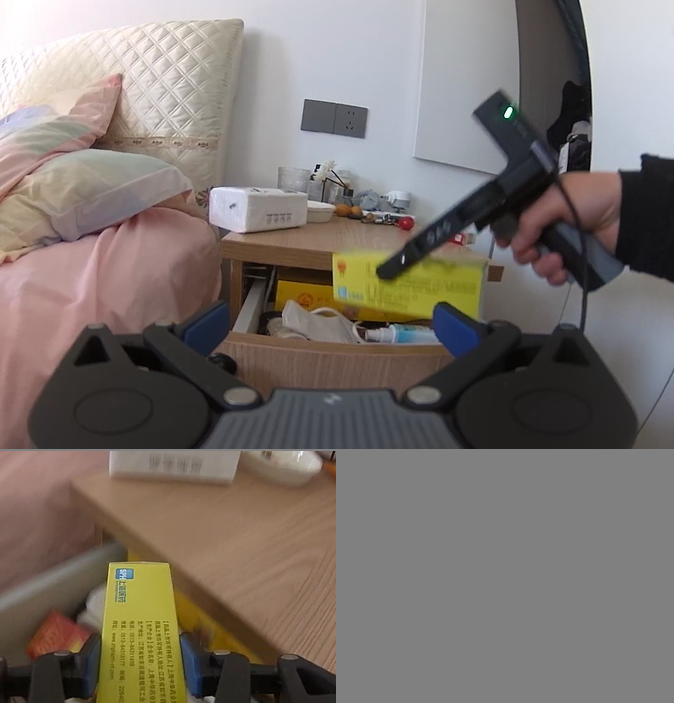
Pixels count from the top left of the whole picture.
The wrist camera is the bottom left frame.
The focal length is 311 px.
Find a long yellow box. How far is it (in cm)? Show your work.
Position in the image: (138, 624)
Edge pixels: (101, 643), (179, 643)
Size in pixels = 179 - 101 = 78 px
Real size ~ 3.1 cm
Distance = focal length * real size / size in pixels = 311 * 3.1 / 78 = 12.4 cm
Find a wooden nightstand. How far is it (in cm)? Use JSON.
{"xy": [279, 557], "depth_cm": 24.5}
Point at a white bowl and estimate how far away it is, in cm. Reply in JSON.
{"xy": [279, 454], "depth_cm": 40.1}
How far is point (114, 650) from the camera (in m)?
0.118
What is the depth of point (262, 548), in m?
0.252
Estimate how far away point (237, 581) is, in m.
0.222
